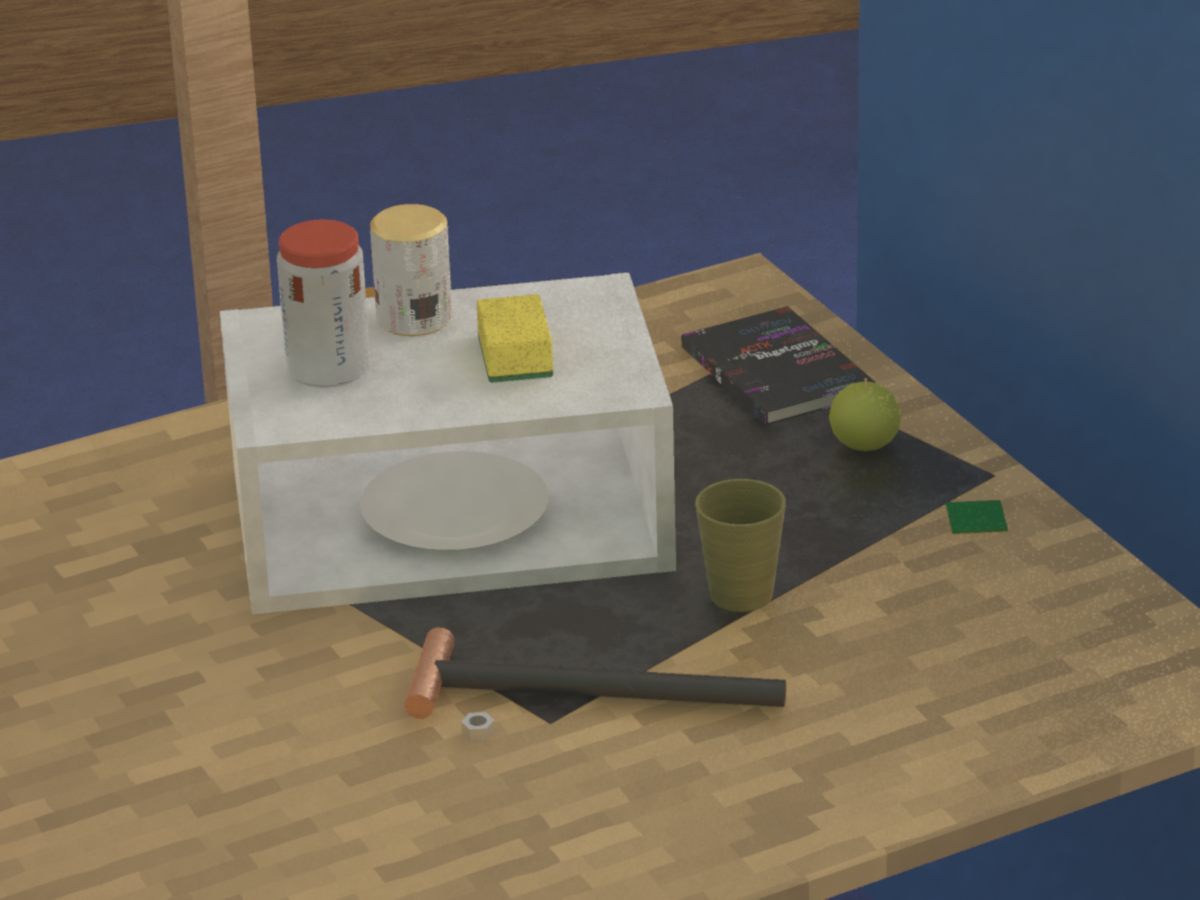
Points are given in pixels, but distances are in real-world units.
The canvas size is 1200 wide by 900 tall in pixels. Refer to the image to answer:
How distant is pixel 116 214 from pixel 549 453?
271.2 centimetres

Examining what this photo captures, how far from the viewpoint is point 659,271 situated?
6061mm

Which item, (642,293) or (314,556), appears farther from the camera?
(642,293)

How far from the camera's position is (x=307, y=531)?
3.609m

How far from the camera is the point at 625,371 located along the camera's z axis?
352.8 centimetres

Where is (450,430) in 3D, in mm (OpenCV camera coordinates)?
(-139, -18, 3447)

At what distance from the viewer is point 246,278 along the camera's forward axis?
4.976 m

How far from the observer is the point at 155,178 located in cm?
640.7

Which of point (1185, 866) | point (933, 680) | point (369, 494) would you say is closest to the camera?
point (933, 680)

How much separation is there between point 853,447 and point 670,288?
413 millimetres

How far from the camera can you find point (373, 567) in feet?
11.644

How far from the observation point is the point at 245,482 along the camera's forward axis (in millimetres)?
3443

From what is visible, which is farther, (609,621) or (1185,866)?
(1185,866)

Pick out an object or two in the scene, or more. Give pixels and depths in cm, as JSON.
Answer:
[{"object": "jar", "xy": [323, 303], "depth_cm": 346.5}, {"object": "tile", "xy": [976, 516], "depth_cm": 362.8}]

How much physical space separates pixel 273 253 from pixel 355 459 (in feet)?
8.105

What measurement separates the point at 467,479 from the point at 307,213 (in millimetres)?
2662

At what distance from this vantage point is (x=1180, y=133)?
354.6 cm

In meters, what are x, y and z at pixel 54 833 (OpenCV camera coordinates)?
(-0.475, 0.334, 3.228)
